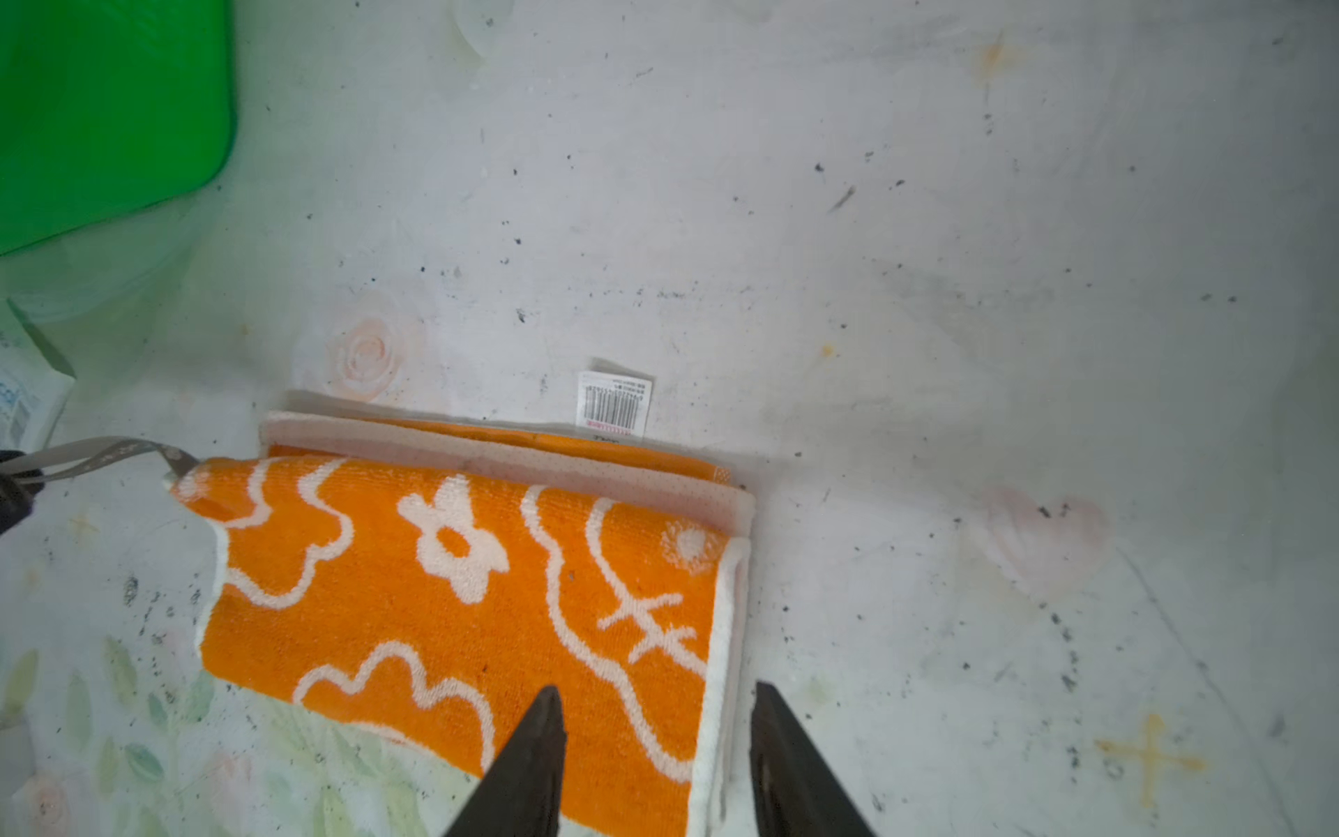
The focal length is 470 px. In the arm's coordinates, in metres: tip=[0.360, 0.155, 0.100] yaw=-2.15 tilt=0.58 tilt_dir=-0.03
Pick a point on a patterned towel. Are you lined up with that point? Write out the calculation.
Patterned towel: pixel (439, 573)
Where the gripper would land: (711, 612)
Gap right in the image: about -0.117 m
Gap up in the image: about 0.001 m
Image right, in the arm's axes = (cos(yaw), sin(yaw)) = (cos(-2.15), sin(-2.15)) = (-0.547, -0.837)
Image up, in the arm's axes = (-sin(yaw), cos(yaw)) = (0.837, -0.547)
Move = gap right * image right + gap up * image up = -0.117 * (-0.547, -0.837) + 0.001 * (0.837, -0.547) = (0.065, 0.097) m
Goal = tip + move = (0.360, 0.155) + (0.065, 0.097) = (0.425, 0.252) m
Distance to move = sqrt(0.065^2 + 0.097^2) = 0.117 m
Lined up (within 0.02 m)? 0.117 >= 0.02, so no
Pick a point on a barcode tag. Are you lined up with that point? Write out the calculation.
Barcode tag: pixel (611, 396)
Where the gripper would land: (711, 612)
Gap right in the image: about -0.047 m
Gap up in the image: about 0.070 m
Image right, in the arm's axes = (cos(yaw), sin(yaw)) = (cos(-2.15), sin(-2.15)) = (-0.547, -0.837)
Image up, in the arm's axes = (-sin(yaw), cos(yaw)) = (0.837, -0.547)
Move = gap right * image right + gap up * image up = -0.047 * (-0.547, -0.837) + 0.070 * (0.837, -0.547) = (0.084, 0.001) m
Goal = tip + move = (0.360, 0.155) + (0.084, 0.001) = (0.444, 0.156) m
Distance to move = sqrt(0.084^2 + 0.001^2) = 0.084 m
Lined up (within 0.02 m)? 0.084 >= 0.02, so no
